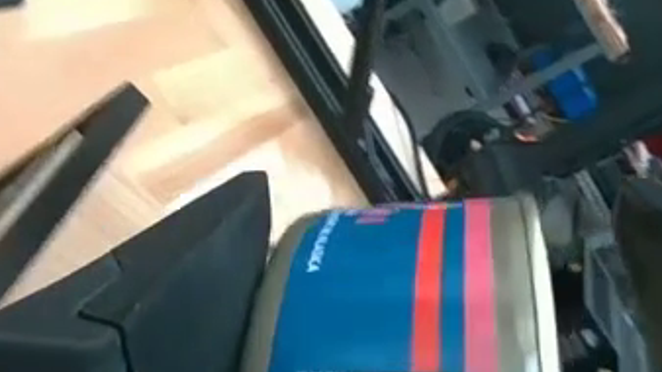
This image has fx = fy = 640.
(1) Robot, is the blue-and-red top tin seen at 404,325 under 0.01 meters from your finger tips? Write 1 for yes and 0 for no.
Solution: 0
